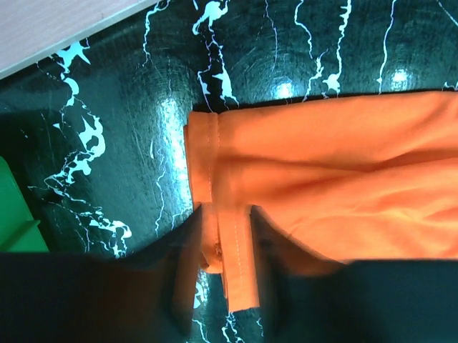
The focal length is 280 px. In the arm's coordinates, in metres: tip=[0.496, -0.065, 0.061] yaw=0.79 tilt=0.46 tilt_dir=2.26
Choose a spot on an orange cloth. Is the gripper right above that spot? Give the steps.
Orange cloth: at (353, 175)
Where the gripper would land: (224, 182)
Offset right in the image ≈ 0.084 m
Offset up in the image ≈ 0.005 m
Image right, in the arm's axes = (cos(yaw), sin(yaw)) = (cos(0.79), sin(0.79)) = (0.704, 0.710)
Image up, in the arm's axes = (-sin(yaw), cos(yaw)) = (-0.710, 0.704)
Move = offset right * image right + offset up * image up = 0.084 * (0.704, 0.710) + 0.005 * (-0.710, 0.704) = (0.056, 0.063) m
Goal = tip + move = (0.496, -0.065) + (0.056, 0.063) = (0.552, -0.002) m
Distance to move = sqrt(0.056^2 + 0.063^2) = 0.084 m
Lined up (within 0.02 m)? 0.084 >= 0.02, so no
